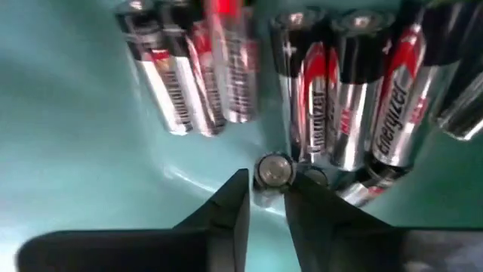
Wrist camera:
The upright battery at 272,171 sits 1.9 centimetres from the gripper's fingertips.
